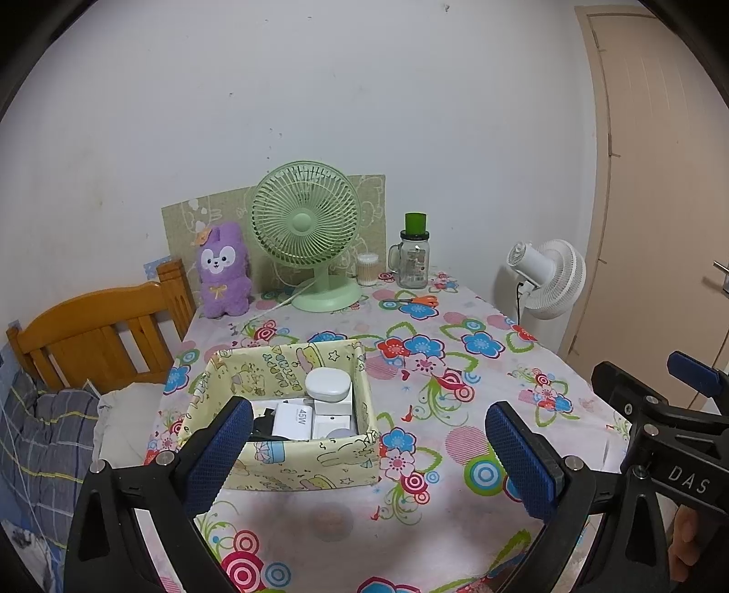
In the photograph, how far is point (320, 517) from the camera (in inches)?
9.26

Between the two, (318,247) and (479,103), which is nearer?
(318,247)

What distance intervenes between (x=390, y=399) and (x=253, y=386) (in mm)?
192

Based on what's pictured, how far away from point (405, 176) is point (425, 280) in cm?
29.3

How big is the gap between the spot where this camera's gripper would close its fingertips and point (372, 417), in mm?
123

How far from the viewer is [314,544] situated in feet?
0.680

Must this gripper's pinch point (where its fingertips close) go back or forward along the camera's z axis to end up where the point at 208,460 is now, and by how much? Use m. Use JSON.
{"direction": "back", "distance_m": 0.060}

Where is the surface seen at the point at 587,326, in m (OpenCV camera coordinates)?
(1.107, 0.037, 1.096)

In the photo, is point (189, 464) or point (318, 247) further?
point (318, 247)

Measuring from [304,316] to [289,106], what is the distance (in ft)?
1.685

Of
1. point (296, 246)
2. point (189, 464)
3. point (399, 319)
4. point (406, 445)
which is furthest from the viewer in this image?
point (399, 319)

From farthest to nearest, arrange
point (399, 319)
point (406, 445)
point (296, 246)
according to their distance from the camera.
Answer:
1. point (399, 319)
2. point (296, 246)
3. point (406, 445)

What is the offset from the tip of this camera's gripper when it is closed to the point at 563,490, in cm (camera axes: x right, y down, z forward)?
(5.7, 1.5, -7.6)

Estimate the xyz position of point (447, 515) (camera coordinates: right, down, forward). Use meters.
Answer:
(0.083, 0.204, 0.231)

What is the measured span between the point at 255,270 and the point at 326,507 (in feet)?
1.983

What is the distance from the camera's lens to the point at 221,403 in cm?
30.8

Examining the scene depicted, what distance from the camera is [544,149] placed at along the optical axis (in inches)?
29.22

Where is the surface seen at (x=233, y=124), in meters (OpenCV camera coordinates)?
(-0.319, -0.461, 0.491)

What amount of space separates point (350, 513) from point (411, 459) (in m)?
0.097

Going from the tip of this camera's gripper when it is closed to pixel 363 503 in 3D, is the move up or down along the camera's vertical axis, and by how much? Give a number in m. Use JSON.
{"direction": "down", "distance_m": 0.160}

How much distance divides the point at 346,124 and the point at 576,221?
106.4cm

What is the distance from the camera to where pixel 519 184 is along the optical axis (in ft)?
2.597

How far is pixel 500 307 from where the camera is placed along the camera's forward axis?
103.9 cm

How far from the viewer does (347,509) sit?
244mm

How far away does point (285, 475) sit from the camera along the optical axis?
230 millimetres

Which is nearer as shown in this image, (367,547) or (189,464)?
(189,464)

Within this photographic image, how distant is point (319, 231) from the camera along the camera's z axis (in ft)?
1.601
